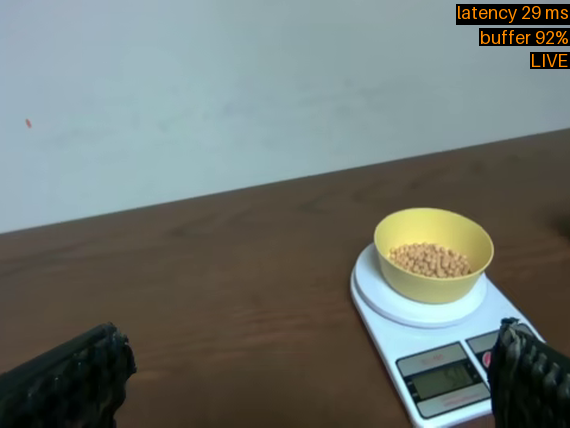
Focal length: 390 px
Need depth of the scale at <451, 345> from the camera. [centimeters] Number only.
34.8
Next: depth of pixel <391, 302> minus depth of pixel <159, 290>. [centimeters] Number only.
-9.9
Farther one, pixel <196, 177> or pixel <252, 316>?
pixel <196, 177>
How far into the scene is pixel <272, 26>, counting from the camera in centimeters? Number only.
56.6
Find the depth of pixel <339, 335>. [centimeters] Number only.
39.7
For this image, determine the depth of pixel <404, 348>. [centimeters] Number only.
35.1
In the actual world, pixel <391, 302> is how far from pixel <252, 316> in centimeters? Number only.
15.2
